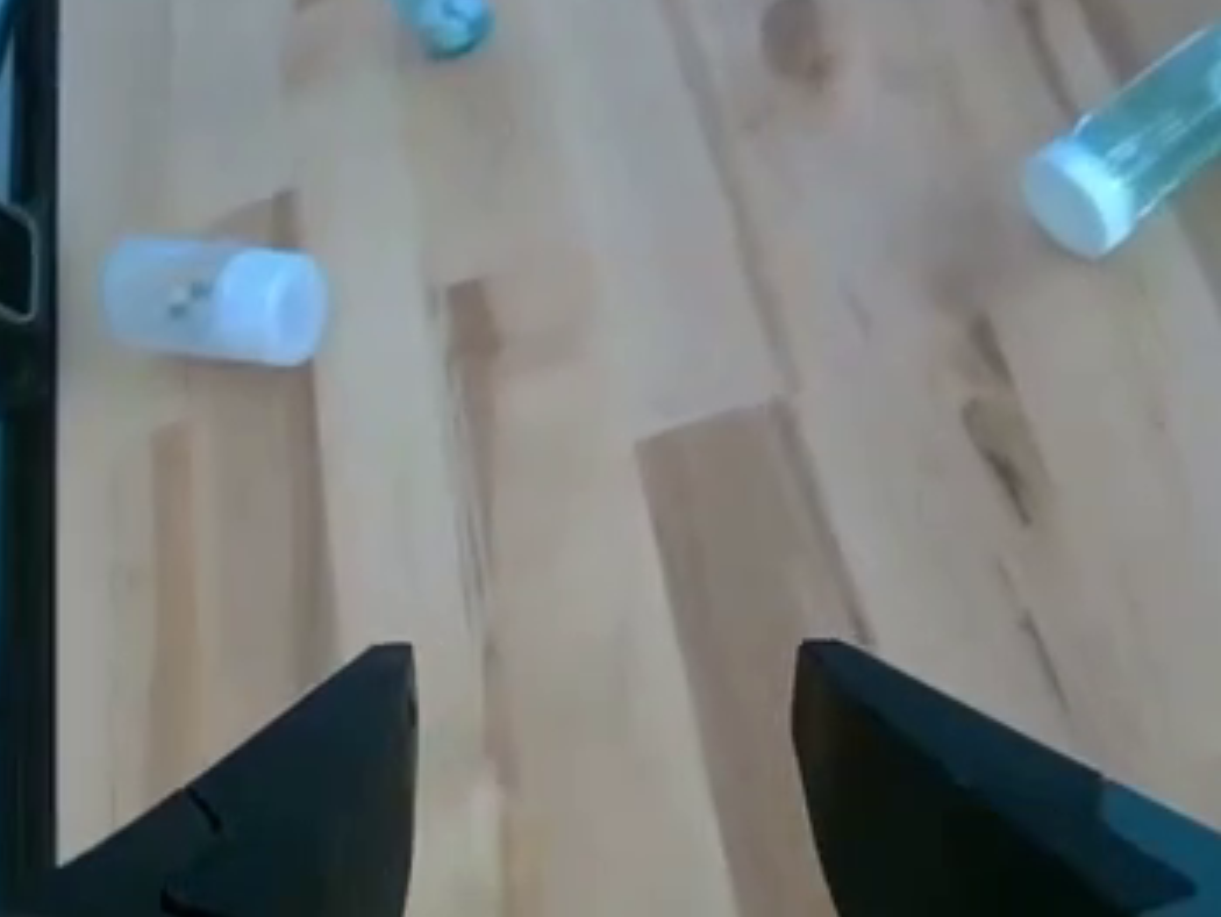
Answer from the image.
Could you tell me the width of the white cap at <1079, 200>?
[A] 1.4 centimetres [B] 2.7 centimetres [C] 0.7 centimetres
B

